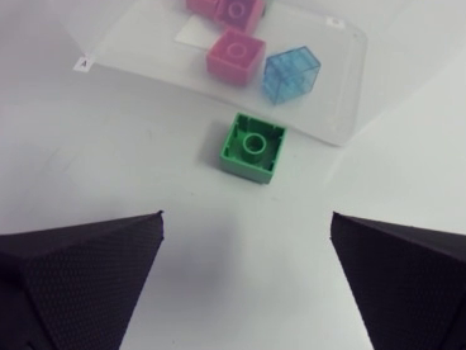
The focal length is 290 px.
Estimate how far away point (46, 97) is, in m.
0.195
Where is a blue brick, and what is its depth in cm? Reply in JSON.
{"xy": [291, 66], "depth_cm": 18.3}
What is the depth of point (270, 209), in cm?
17.2
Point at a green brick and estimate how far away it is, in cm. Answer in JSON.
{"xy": [250, 155], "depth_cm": 16.5}
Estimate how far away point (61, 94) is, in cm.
19.7
